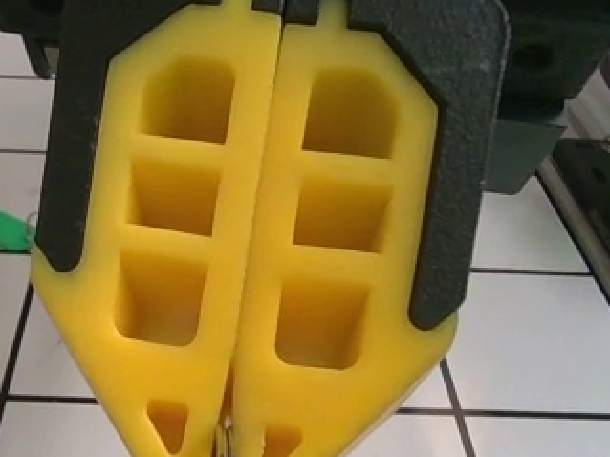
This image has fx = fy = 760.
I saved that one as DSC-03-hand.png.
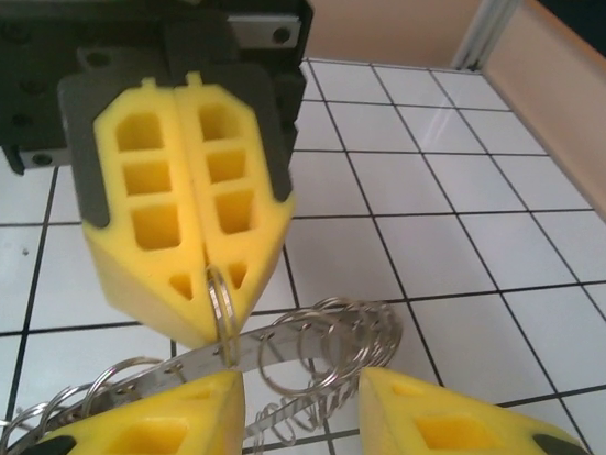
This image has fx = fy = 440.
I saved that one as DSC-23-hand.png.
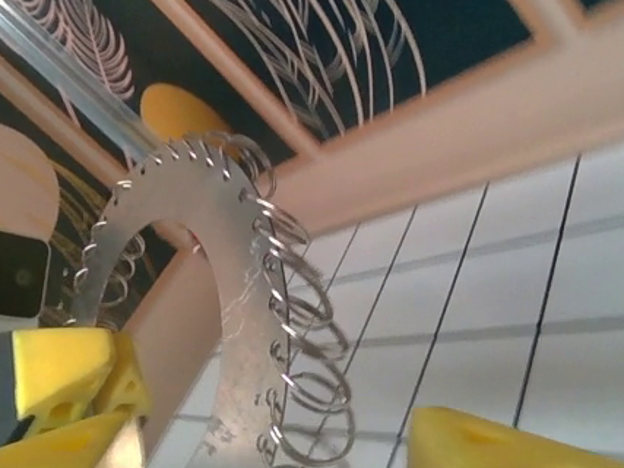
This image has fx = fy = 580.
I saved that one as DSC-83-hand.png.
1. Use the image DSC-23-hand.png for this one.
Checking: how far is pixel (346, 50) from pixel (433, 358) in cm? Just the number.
54.1
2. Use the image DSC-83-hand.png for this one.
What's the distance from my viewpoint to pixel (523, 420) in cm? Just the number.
41.5
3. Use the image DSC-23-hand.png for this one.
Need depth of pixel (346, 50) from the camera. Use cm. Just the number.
71.7
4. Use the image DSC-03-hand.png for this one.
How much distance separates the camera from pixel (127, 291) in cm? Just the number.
9.1
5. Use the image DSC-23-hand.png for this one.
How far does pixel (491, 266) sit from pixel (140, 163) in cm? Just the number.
40.7
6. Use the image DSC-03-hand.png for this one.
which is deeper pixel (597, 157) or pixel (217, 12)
pixel (597, 157)
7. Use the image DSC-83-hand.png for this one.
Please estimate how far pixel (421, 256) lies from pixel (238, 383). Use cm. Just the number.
50.6
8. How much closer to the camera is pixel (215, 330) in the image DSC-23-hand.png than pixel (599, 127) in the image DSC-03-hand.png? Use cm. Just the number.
47.5
